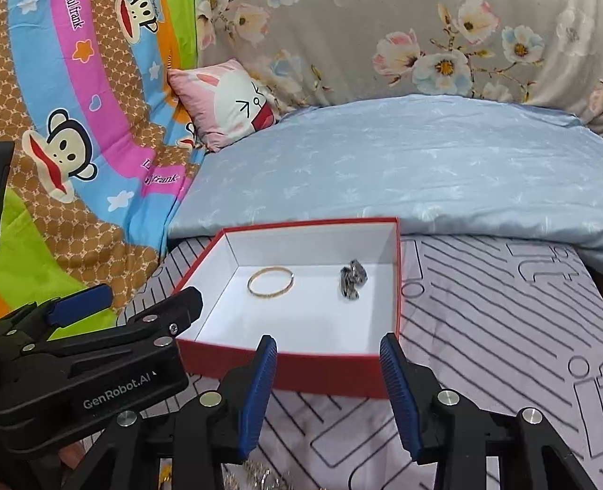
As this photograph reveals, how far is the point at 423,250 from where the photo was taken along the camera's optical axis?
351 millimetres

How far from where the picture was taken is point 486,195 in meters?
0.370

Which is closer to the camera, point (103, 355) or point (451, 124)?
point (103, 355)

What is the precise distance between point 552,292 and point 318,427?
291 mm

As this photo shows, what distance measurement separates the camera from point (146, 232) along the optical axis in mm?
507

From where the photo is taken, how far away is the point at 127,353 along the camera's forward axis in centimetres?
8.5

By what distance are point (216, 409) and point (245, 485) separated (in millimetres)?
175

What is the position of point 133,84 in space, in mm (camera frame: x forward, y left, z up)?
(621, 471, 450)

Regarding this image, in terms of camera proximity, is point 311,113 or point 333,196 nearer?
point 333,196

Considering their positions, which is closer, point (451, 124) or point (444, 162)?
point (444, 162)

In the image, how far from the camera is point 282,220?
426 mm

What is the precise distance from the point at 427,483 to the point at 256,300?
0.271 m

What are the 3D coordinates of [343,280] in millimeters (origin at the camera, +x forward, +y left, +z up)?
(330, -48, -41)

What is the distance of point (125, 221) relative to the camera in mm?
507

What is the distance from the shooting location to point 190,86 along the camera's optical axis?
2.710 ft

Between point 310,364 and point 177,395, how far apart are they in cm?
16.4

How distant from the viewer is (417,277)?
31.5cm
